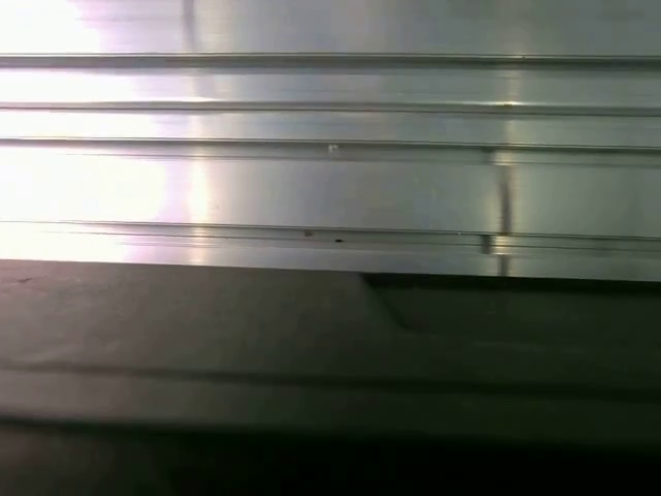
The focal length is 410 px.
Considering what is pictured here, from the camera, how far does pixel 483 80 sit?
0.185m

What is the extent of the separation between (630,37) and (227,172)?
193 millimetres

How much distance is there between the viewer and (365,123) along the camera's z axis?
0.191 m

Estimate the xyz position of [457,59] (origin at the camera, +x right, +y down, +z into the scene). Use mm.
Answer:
(57, -88, 186)

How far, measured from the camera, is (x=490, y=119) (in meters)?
0.187

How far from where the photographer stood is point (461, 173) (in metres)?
0.198

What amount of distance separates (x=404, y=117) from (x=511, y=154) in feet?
0.184

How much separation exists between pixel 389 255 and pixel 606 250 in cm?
10.6

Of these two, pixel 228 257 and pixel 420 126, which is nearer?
pixel 420 126

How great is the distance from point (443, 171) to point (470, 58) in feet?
0.168

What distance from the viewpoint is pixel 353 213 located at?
202 millimetres

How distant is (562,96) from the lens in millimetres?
183

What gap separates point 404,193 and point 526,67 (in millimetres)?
78

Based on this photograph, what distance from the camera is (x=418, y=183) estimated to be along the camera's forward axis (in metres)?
0.200

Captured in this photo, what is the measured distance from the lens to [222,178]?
202mm

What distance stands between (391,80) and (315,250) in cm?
8.8

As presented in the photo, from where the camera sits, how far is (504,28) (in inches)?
7.23

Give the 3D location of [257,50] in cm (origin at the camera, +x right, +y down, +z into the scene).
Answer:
(-3.4, -9.4, 19.0)

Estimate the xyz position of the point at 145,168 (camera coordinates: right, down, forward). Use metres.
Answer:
(-0.092, -0.041, 0.203)
